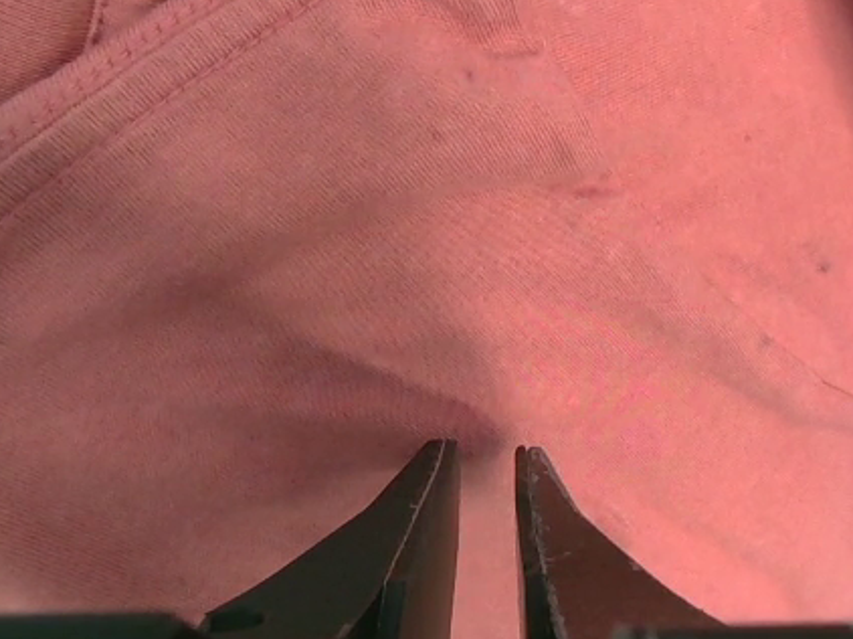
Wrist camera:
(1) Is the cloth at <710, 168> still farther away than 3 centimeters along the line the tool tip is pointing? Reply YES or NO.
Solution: YES
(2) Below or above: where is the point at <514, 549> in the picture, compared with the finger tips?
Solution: below
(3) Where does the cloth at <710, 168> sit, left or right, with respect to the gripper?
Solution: right
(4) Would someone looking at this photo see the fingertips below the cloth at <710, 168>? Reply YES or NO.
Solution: YES
